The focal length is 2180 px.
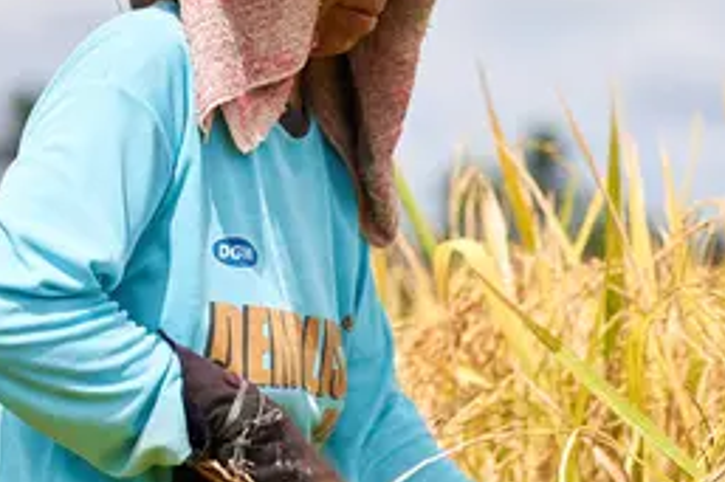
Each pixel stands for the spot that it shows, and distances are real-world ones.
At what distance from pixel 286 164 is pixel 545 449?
41.5 inches

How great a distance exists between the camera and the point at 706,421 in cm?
255

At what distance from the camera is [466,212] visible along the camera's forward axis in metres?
3.92

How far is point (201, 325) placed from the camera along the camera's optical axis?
2.27 meters

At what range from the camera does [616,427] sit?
3.26 meters

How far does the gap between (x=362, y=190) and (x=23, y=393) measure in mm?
668

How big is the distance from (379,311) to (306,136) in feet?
0.88

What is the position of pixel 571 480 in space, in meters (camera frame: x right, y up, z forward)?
(0.31, -0.36, 3.30)

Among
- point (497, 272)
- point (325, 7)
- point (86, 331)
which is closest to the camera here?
point (86, 331)

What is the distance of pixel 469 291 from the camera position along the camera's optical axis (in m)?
3.71

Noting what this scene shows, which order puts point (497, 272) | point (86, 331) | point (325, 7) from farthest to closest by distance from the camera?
point (497, 272), point (325, 7), point (86, 331)

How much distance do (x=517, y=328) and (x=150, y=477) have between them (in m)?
1.20

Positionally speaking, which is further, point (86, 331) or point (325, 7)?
point (325, 7)

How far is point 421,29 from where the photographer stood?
2.67 metres

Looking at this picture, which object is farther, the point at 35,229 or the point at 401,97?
the point at 401,97

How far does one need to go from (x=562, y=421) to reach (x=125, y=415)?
45.6 inches

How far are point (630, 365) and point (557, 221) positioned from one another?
22.5 inches

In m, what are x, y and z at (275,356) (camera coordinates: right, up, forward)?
(-0.09, -0.12, 2.31)

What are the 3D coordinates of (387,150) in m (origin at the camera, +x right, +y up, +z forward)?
(0.03, 0.11, 2.63)

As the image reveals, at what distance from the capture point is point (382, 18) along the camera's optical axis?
2.66 metres

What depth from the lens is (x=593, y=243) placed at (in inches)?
176

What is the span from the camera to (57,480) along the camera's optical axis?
2.25 m

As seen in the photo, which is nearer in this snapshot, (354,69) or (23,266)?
(23,266)
